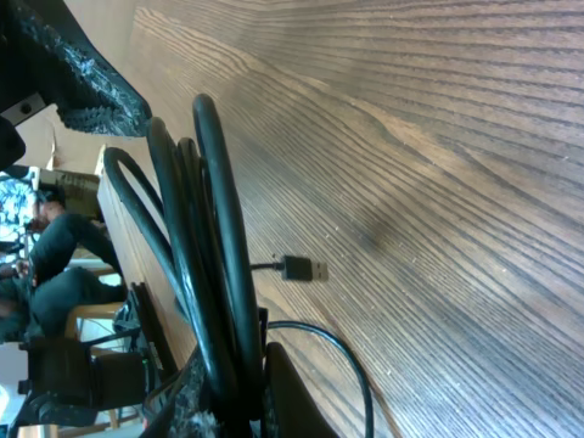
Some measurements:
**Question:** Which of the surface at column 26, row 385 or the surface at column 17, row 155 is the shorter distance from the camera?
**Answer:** the surface at column 17, row 155

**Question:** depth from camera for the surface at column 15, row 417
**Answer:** approximately 361mm

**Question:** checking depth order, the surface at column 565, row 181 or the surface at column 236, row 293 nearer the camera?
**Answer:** the surface at column 236, row 293

